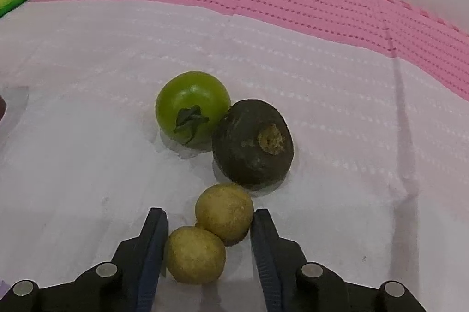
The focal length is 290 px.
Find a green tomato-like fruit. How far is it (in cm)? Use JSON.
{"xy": [193, 107], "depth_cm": 13.1}
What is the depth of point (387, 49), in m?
0.207
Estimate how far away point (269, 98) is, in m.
0.173
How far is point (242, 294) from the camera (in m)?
0.112
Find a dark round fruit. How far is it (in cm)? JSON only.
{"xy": [253, 143], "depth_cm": 12.4}
